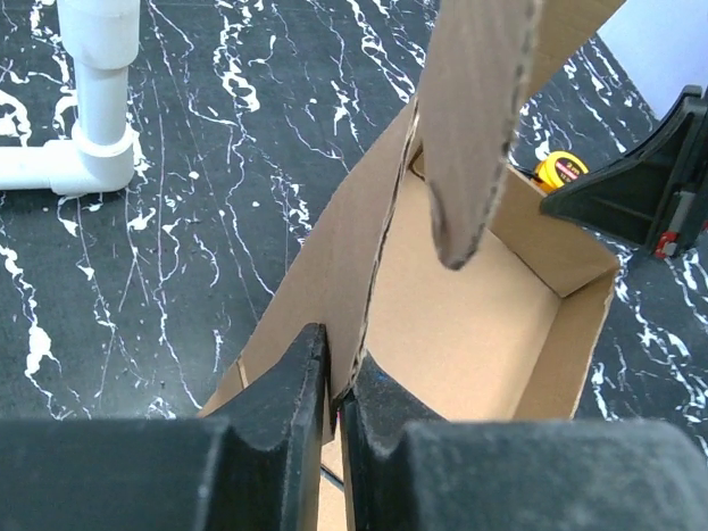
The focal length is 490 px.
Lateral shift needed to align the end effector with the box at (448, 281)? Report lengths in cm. right: 9.1 centimeters
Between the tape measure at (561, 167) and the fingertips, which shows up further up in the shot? the tape measure at (561, 167)
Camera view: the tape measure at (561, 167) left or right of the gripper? right
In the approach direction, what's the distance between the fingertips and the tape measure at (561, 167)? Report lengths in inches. 12.1 inches
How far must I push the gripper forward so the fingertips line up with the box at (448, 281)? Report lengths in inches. 6.6 inches
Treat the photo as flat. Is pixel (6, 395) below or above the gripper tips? below
